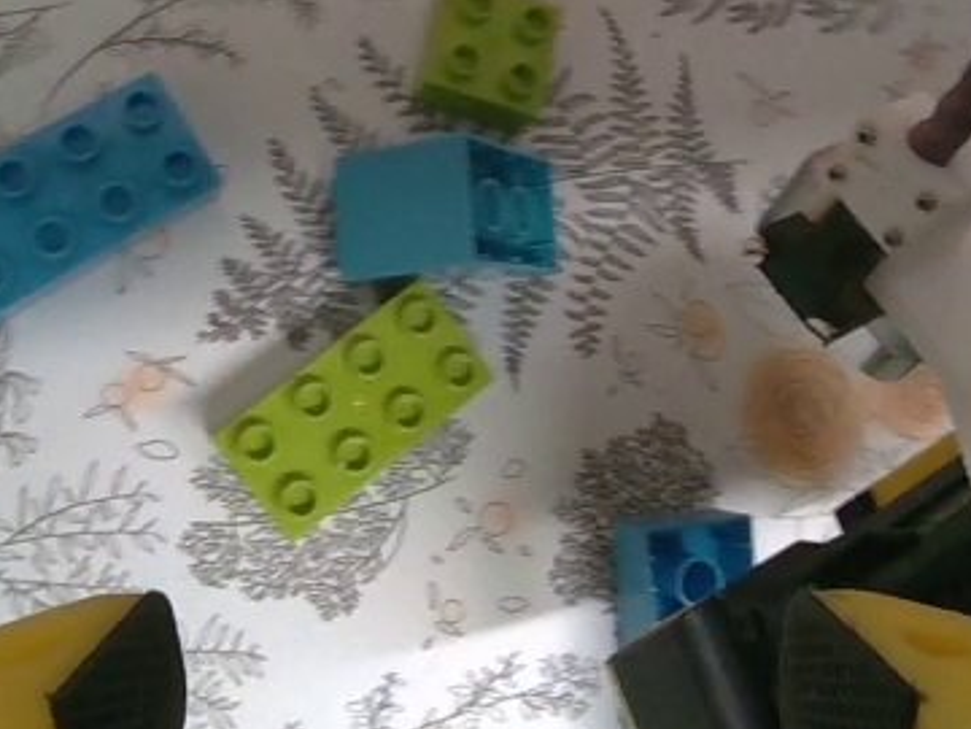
Where is the square lime lego @ [486, 66] relative to the blue brick @ [122, 166] in the image, left or right?
(A) left
(B) right
B
would moving the small blue lego @ [672, 557] left put more distance between it and the gripper?
(A) No
(B) Yes
A
On the screen, to get to the blue brick @ [122, 166], which vertical direction does the small blue lego @ [672, 557] need to take?
(A) up
(B) down
A
I need the image direction: is the small blue lego @ [672, 557] up or down from the square lime lego @ [486, 66] in this shot?
(A) down
(B) up
A
